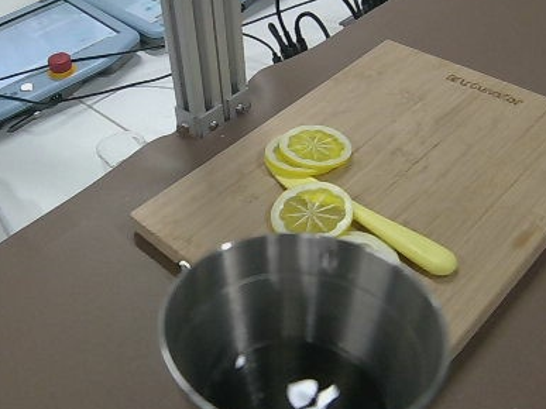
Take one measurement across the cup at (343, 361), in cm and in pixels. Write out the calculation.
Actual span ≈ 8.7 cm
Edges: (164, 361), (447, 361)
Apparent span = 447 - 164 = 283 px
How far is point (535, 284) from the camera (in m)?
0.435
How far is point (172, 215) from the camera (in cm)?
48.8
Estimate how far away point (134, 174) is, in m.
0.554
